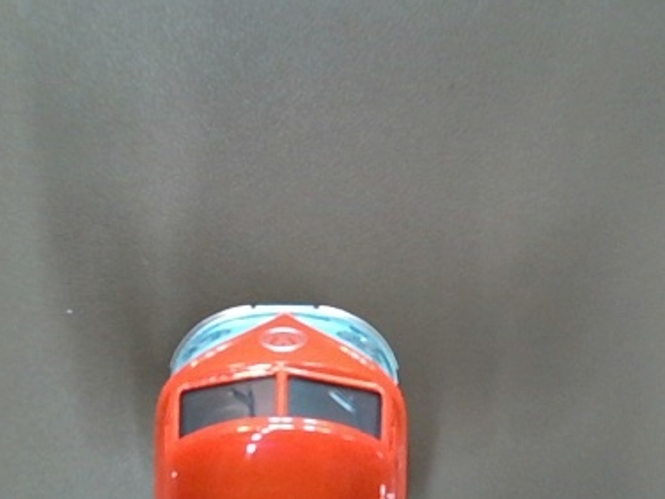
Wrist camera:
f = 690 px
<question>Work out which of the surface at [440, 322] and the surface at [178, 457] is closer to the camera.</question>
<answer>Looks like the surface at [178, 457].</answer>
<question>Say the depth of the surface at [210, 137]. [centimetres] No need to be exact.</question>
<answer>Its depth is about 15 cm.</answer>
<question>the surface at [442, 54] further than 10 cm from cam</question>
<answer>yes</answer>
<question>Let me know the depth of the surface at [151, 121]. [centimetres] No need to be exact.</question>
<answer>15 cm.</answer>
